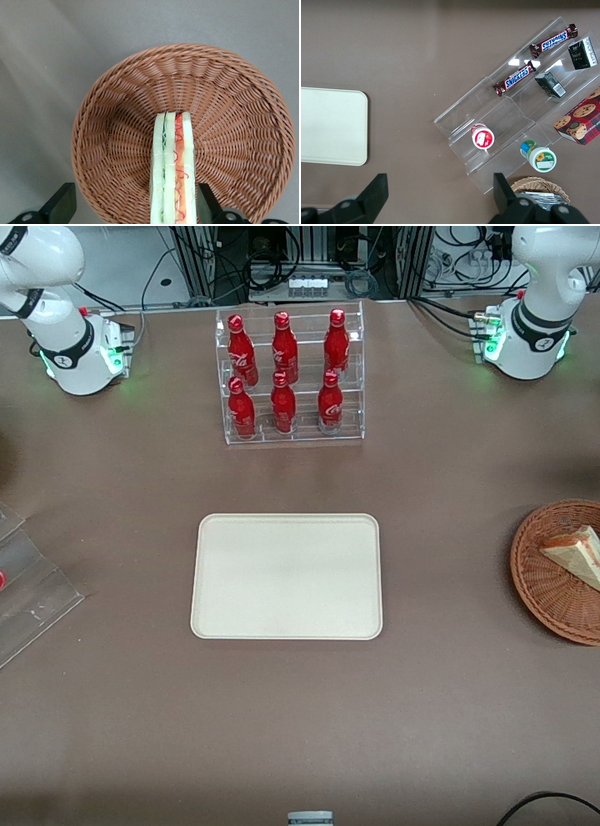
Please give distance of the sandwich at x=173, y=171 from the basket at x=115, y=123. Measure in metres. Round it.
=> 0.12
Can you tell if the basket at x=115, y=123 is closer to the camera than the sandwich at x=173, y=171?
=> no
Is the surface at x=194, y=138 nearer than 0.1 metres to the camera or not?
=> no
Tell me the distance from the viewpoint to the surface at x=75, y=8. Measure in metres. Round it.
=> 0.29
At what distance from the camera does the surface at x=140, y=89 appear? Measure in metres. Round it.
=> 0.30
